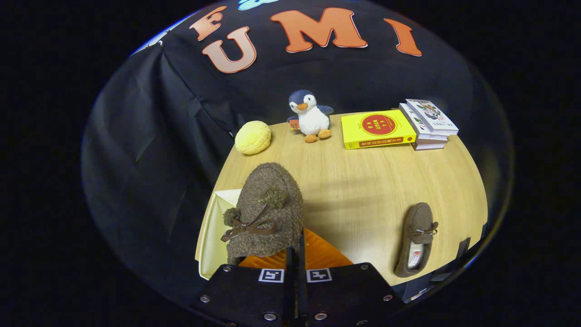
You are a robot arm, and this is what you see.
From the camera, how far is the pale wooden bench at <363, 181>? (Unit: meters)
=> 0.414 meters.
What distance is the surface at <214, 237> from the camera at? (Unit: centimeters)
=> 28.7 centimeters.
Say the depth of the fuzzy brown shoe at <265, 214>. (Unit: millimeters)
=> 120 millimeters.
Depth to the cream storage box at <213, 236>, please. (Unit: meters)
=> 0.285 meters.
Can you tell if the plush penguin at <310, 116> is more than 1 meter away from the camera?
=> No.
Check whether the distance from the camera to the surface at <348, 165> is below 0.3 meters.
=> No.
